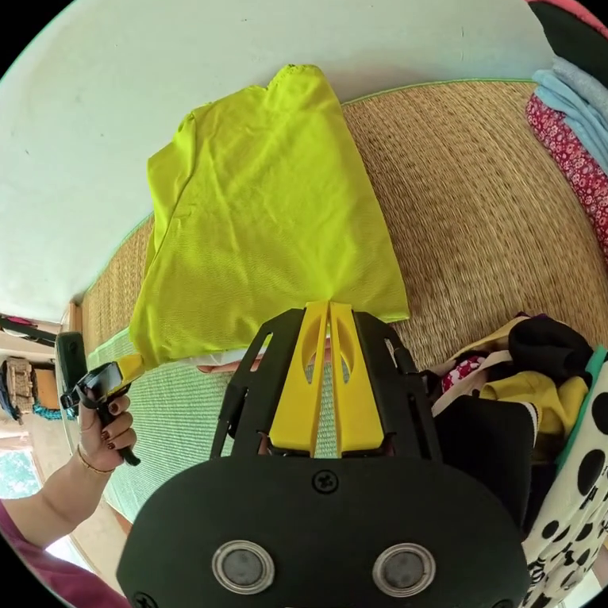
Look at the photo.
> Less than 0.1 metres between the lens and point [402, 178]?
No
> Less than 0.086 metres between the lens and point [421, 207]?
No
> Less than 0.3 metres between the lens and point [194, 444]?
No
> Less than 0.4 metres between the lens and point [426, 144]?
Yes
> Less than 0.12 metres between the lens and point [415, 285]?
No
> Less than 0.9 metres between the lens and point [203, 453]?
Yes
